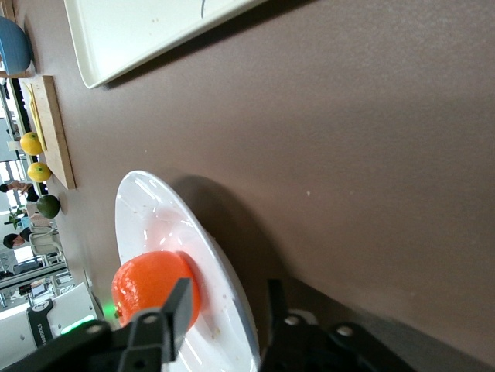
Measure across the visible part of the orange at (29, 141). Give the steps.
Real size ≈ 7.0 cm
Edges: (26, 133), (35, 155)
Apparent size = √((35 - 26)² + (155 - 133)²) = 24 px
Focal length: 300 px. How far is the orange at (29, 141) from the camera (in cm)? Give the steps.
Depth = focal length × real size / apparent size = 300 × 7.0 / 24 = 87.5 cm
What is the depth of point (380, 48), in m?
0.100
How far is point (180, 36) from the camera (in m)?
0.168
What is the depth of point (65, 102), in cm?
54.3
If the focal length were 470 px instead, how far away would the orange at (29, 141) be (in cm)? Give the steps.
Depth = focal length × real size / apparent size = 470 × 7.0 / 24 = 137.1 cm
